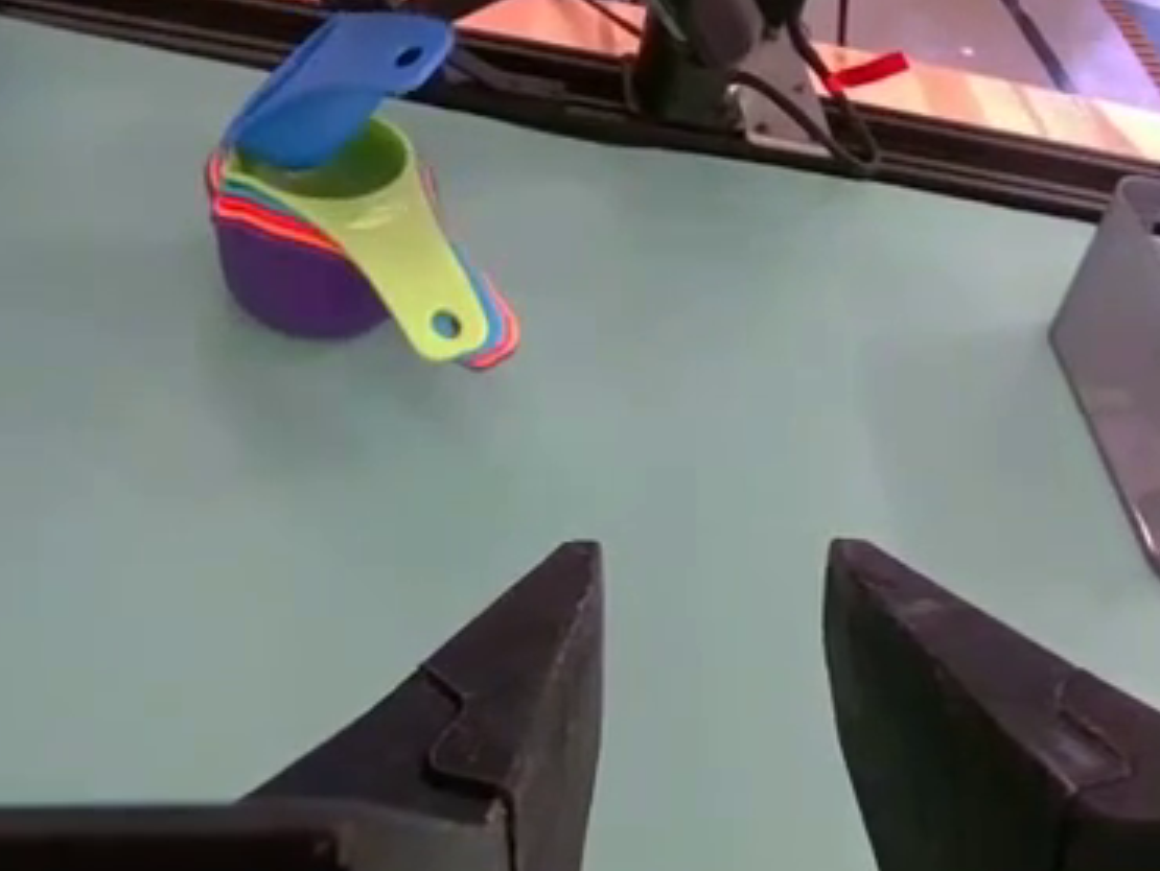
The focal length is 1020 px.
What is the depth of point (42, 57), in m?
0.478
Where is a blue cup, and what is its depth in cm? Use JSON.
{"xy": [340, 79], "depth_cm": 31.8}
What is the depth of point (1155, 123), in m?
0.703
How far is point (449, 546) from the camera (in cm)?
34.7
